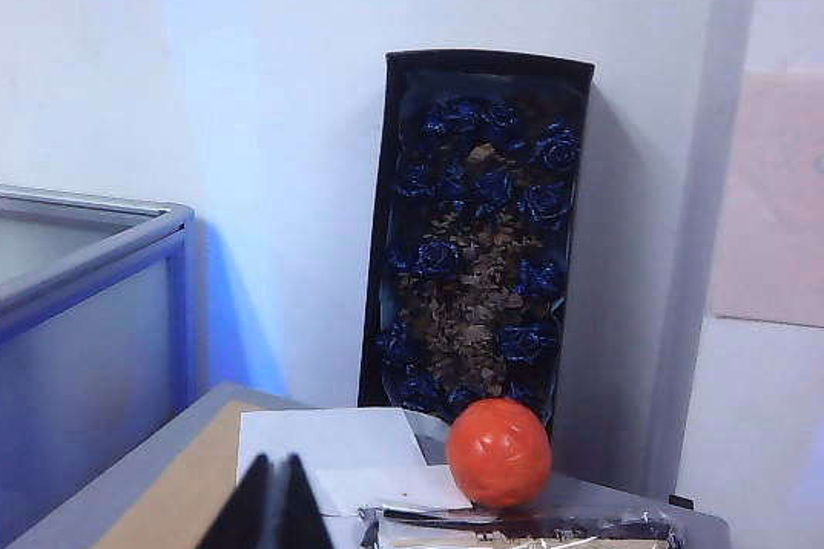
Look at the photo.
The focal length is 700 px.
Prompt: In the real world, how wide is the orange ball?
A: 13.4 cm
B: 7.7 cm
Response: B

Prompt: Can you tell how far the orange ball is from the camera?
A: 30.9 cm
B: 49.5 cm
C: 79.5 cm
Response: B

